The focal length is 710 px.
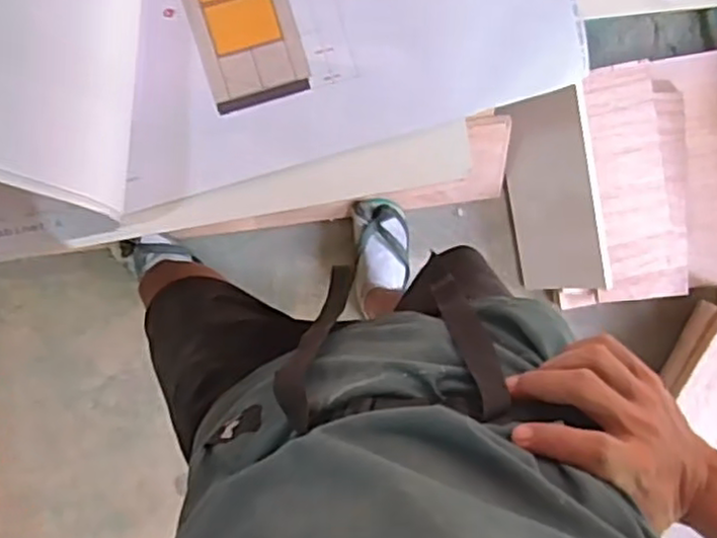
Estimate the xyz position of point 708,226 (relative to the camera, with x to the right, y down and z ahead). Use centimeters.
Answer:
(73.4, -9.0, 143.5)

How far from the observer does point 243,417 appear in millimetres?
506

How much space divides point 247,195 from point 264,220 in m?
0.867

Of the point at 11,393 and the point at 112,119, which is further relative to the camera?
the point at 11,393

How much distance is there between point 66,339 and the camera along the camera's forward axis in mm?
1548

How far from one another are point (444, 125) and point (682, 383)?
1072 mm

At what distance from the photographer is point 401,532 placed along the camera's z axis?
0.302m

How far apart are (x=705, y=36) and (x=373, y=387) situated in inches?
51.21

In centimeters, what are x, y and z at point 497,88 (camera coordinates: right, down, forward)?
(10.3, -13.3, 51.2)

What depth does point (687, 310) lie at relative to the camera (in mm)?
1431

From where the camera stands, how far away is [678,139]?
1314 mm

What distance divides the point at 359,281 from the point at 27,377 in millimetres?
740

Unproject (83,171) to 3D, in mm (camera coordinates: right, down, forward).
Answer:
(-176, -64, 471)

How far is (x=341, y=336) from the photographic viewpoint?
1.804 feet

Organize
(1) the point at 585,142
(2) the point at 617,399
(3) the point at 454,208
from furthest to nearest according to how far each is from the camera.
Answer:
(3) the point at 454,208
(1) the point at 585,142
(2) the point at 617,399

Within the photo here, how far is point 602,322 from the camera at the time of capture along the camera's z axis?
1.439 m

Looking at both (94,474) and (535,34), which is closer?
(535,34)

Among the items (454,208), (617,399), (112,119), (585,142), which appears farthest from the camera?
(454,208)

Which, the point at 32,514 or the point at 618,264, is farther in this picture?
the point at 32,514

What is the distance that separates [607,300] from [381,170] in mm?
1010

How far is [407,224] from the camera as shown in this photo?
1.443 meters

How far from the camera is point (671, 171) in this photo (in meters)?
1.332

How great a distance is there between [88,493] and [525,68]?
1.380 metres
